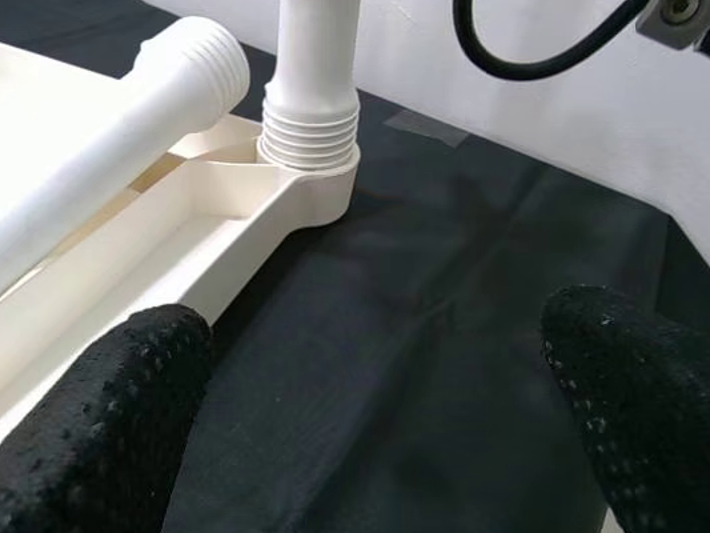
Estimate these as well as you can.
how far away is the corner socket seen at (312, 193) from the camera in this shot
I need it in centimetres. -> 28.4cm
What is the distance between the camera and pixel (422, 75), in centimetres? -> 42.2cm
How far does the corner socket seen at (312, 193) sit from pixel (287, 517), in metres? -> 0.160m
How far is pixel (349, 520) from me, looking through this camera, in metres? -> 0.187m
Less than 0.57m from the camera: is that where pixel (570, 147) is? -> Yes
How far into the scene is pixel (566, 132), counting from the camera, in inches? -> 15.3in
